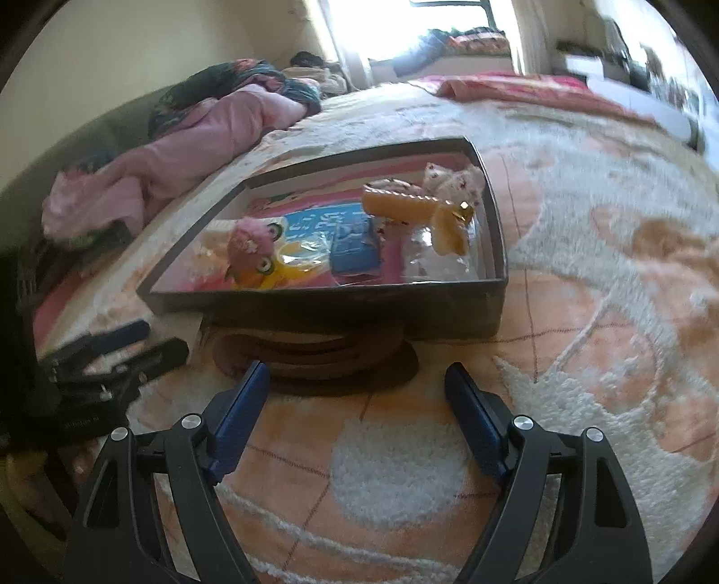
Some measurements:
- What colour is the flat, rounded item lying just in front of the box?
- Dark brown
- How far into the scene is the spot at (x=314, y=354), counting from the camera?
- roughly 14.0 cm
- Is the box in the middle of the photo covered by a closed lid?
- No, the box is open and its contents can be seen.
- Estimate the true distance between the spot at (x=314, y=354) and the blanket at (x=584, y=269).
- roughly 17.6 cm
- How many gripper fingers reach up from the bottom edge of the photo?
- Two gripper fingers reach up from the bottom edge.
